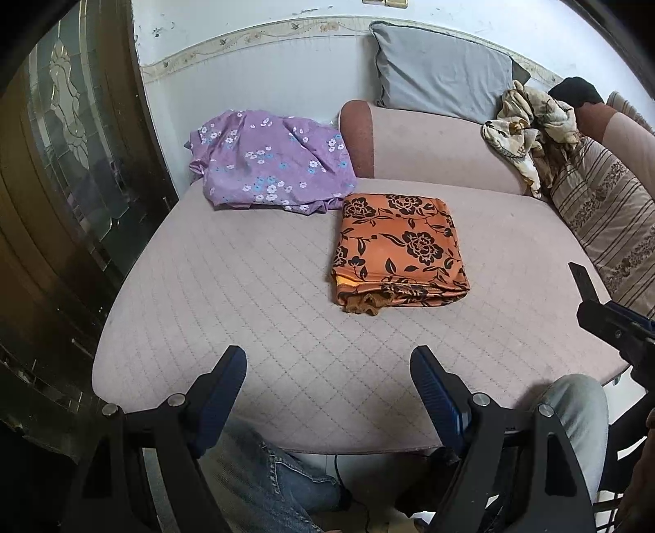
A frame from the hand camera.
Question: Relative to the camera, is the spot at 330,162 farther off than the spot at 186,267?
Options: Yes | No
Answer: Yes

Question: So which is further, the spot at 472,143 or the spot at 276,308?
Options: the spot at 472,143 | the spot at 276,308
Answer: the spot at 472,143

Question: Depth estimate for the spot at 376,183, please.
Options: 139.4 centimetres | 31.9 centimetres | 66.7 centimetres
Answer: 66.7 centimetres

Question: Depth of the crumpled purple garment seen at 270,164 from the viewer?
Options: 59.1 centimetres | 30.5 centimetres
Answer: 59.1 centimetres

Question: I want the one farther from the camera, the spot at 486,258 or the spot at 251,356.
Options: the spot at 251,356 | the spot at 486,258
Answer: the spot at 486,258

Question: Estimate the true distance between the crumpled purple garment seen at 270,164 and the spot at 251,356.
Options: 96.9 centimetres | 48.3 centimetres | 24.1 centimetres
Answer: 48.3 centimetres

